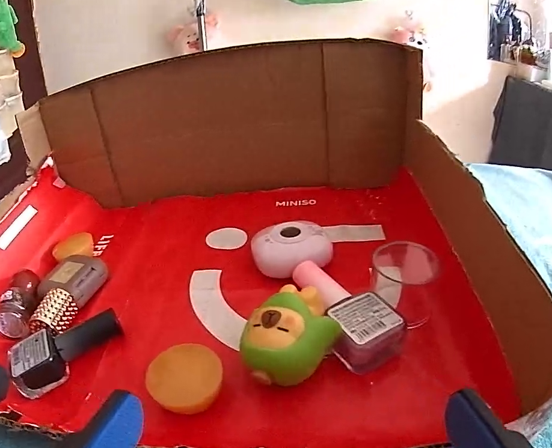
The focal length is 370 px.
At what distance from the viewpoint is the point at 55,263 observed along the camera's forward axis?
0.275 meters

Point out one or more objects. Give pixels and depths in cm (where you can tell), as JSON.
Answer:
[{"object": "clear cup", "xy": [405, 279]}, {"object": "green toy", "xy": [285, 336], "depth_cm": 15.2}, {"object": "orange cap", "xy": [184, 378], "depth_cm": 15.5}, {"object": "pink bottle", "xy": [366, 332], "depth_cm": 16.4}, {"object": "pink round fan", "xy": [291, 248], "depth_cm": 22.8}]

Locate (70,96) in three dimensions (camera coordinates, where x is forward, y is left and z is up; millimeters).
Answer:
(306, 199, 132)

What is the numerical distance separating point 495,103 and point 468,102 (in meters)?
0.128

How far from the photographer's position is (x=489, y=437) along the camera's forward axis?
65 mm

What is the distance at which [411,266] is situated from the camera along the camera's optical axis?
0.613 ft

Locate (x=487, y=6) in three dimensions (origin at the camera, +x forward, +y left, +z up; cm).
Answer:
(107.8, -78.3, 89.3)

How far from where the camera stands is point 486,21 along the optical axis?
1.114 metres

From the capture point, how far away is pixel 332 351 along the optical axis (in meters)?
0.178

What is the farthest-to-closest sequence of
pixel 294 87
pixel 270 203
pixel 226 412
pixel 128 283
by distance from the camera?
pixel 270 203 → pixel 294 87 → pixel 128 283 → pixel 226 412

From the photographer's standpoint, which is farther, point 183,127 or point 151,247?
point 183,127

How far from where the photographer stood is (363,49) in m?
0.275

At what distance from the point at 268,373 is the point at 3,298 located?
0.632 ft

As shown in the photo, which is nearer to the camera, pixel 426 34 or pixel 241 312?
pixel 241 312

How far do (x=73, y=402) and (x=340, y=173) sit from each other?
10.96 inches

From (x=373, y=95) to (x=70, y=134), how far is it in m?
0.288

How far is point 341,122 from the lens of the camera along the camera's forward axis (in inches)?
12.16

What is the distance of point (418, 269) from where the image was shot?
0.183 metres
